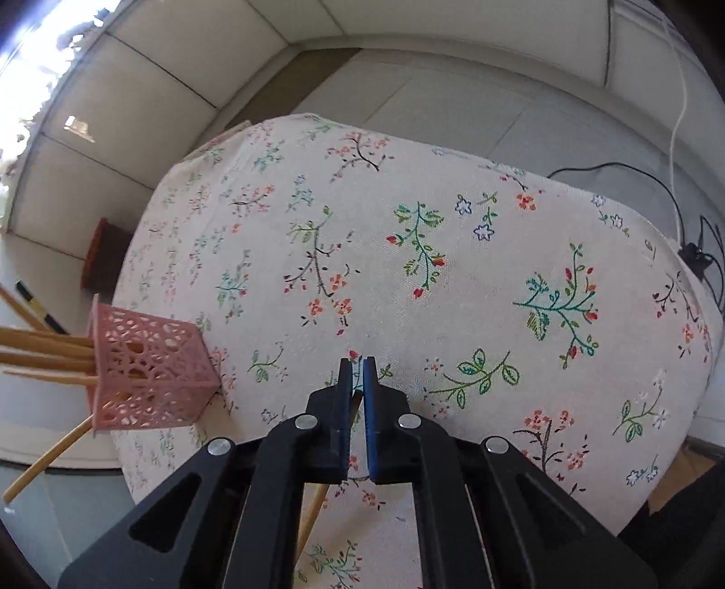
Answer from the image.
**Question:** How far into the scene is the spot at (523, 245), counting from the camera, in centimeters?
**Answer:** 11.8 centimeters.

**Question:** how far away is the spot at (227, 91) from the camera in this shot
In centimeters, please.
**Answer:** 77.2 centimeters.

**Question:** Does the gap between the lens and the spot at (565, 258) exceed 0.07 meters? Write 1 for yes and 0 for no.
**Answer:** 1

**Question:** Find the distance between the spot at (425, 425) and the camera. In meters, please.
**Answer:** 0.077 meters.

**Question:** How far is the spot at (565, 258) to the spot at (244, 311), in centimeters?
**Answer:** 20.5 centimeters.

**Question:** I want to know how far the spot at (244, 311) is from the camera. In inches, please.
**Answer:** 7.6 inches.

